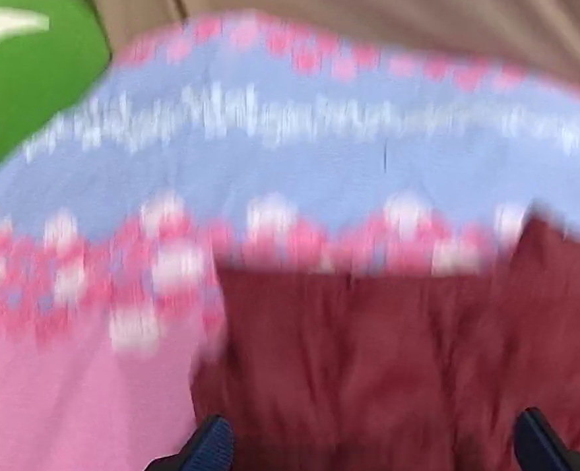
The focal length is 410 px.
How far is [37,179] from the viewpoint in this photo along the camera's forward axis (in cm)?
33.3

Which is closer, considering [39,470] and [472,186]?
[39,470]

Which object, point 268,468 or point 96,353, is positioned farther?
point 96,353

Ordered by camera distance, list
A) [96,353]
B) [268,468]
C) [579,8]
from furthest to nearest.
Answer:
[579,8] > [96,353] > [268,468]

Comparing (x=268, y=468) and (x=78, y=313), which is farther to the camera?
(x=78, y=313)

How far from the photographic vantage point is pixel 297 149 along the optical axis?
33.0cm

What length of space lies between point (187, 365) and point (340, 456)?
0.291ft

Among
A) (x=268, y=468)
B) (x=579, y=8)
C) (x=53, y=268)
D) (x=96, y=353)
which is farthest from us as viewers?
(x=579, y=8)

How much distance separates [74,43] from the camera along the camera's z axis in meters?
0.390

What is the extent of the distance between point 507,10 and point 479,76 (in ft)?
0.294

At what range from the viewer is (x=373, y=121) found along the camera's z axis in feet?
1.171

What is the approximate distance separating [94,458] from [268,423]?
0.286 ft

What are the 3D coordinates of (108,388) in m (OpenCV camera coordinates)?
(-0.095, 0.071, 0.181)

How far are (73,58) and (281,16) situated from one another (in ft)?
0.791

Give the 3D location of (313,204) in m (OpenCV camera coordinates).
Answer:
(0.016, -0.022, 0.284)

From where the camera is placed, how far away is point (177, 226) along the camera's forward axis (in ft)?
0.893

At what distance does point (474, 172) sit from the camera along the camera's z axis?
29.6 cm

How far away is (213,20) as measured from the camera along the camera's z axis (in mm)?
407

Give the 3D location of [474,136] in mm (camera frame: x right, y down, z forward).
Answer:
(156, -92, 323)

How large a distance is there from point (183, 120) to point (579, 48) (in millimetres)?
449

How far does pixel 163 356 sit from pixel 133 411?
0.110 ft

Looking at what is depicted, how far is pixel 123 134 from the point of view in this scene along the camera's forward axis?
358mm

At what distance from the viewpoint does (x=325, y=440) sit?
0.142m
